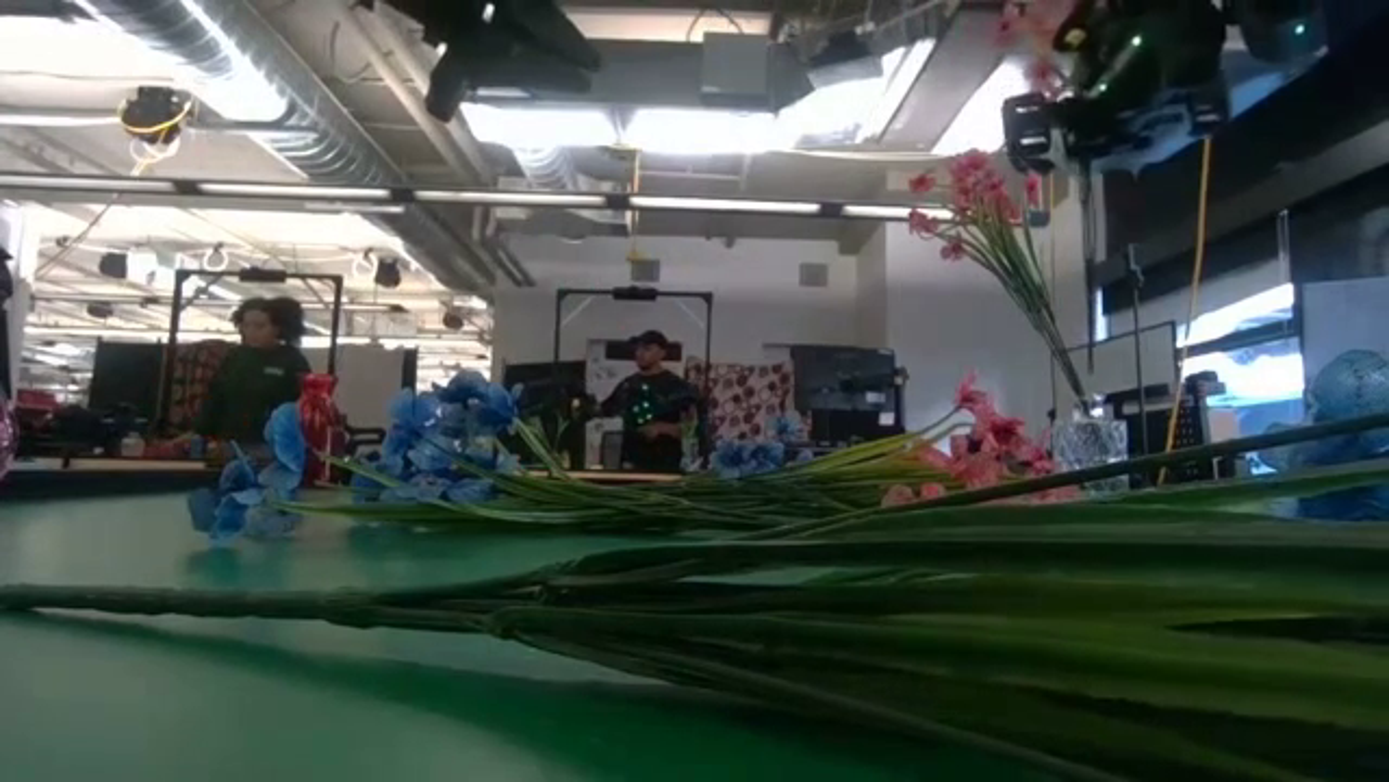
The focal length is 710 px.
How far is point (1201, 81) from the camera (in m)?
0.492
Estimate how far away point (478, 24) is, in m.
0.463
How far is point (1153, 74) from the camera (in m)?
0.518
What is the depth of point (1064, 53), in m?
0.607
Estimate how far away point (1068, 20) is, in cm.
59.3
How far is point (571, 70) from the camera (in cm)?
48.5
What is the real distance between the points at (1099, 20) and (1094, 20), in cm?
0.3
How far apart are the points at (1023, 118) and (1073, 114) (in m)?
0.043
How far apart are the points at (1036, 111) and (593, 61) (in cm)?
39.4
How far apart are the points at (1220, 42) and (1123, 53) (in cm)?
6.4
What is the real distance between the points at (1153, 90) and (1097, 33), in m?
0.094
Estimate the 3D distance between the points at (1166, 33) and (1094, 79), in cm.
10.8
